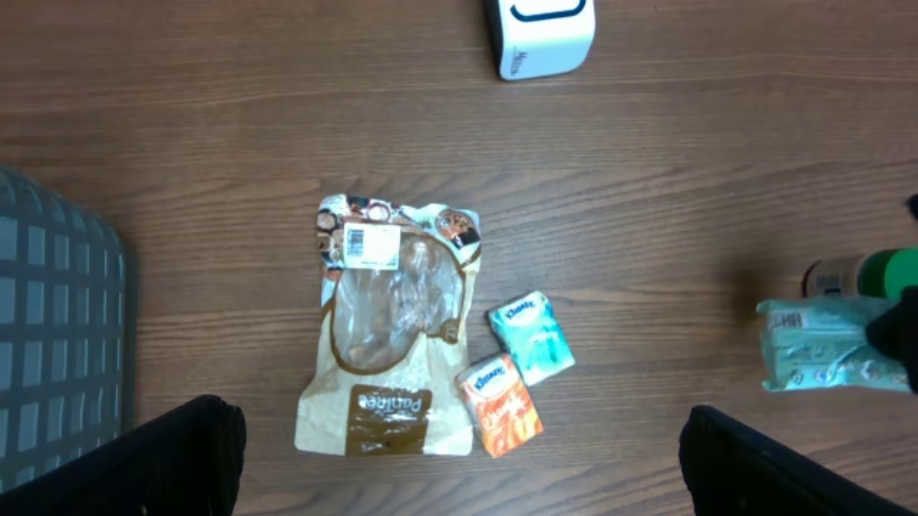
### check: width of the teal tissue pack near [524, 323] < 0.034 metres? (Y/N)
N

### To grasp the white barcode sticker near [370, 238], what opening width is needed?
0.05 metres

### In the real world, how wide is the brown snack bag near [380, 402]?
0.13 metres

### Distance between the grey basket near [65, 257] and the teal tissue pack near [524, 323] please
0.34 metres

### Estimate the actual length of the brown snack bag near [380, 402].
0.22 metres

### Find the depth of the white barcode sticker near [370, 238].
0.41 metres

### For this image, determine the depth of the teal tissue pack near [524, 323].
0.41 metres

